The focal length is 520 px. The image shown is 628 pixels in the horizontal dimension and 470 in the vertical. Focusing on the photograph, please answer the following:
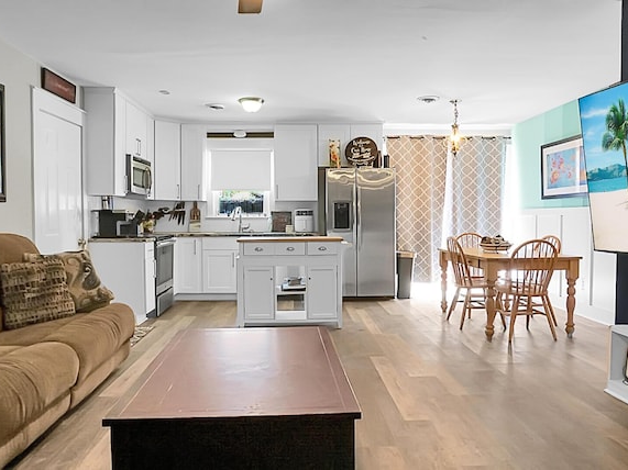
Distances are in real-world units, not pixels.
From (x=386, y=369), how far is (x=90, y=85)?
403 cm

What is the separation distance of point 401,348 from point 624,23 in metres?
2.80

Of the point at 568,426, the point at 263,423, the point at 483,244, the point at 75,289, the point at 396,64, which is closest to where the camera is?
the point at 263,423

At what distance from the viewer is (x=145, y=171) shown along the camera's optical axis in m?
6.29

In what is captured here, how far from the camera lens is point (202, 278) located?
688 cm

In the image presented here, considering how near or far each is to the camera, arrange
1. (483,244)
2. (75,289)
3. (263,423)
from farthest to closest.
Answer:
1. (483,244)
2. (75,289)
3. (263,423)

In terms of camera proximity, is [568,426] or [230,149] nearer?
[568,426]

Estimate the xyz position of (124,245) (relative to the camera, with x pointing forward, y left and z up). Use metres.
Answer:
(5.34, 1.96, -0.11)

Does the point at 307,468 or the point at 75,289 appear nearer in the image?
the point at 307,468

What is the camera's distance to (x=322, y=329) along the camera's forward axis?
2.92m

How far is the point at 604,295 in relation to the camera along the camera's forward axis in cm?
554

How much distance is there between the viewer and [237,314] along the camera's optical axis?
5.49m

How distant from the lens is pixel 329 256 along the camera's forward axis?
505 centimetres

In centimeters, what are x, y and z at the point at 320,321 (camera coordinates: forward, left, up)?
(514, -6, -86)

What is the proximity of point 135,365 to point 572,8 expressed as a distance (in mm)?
3900

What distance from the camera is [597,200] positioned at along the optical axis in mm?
2979

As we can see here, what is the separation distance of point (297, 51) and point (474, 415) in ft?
9.79

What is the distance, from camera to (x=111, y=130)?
17.6 ft

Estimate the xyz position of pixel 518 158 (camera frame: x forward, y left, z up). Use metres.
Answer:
(7.49, -2.93, 1.10)

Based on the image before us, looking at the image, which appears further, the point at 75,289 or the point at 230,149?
the point at 230,149

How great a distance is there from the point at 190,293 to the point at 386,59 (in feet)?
13.4

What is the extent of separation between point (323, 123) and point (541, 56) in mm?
3344

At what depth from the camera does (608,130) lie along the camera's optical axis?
2805 mm
